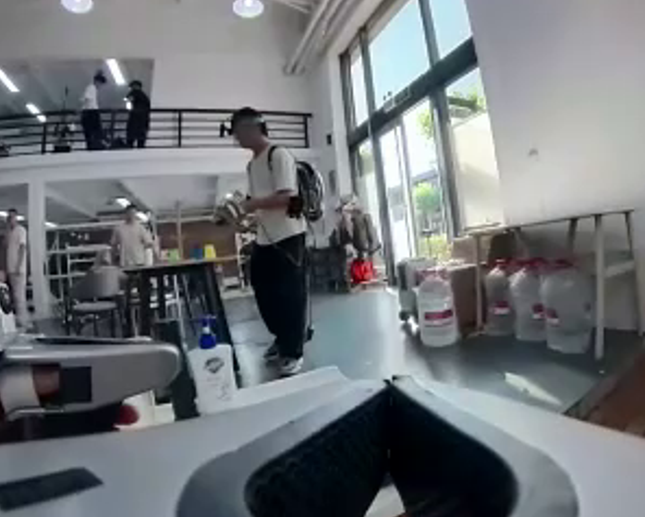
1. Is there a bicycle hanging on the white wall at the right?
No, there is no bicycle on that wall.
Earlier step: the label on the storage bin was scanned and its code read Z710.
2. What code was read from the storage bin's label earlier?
Z710
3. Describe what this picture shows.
A bright, high-ceilinged room with tall windows, an upper level with a railing, several people, a pump bottle and some large clear jugs, seen past a gripper in the foreground.
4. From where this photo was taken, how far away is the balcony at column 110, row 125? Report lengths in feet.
~18.5 feet
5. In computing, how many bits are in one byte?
Eight bits
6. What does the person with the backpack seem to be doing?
They seem to be standing and handling something in their hands while wearing a device on their head.
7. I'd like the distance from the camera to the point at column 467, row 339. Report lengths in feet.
~6.9 feet
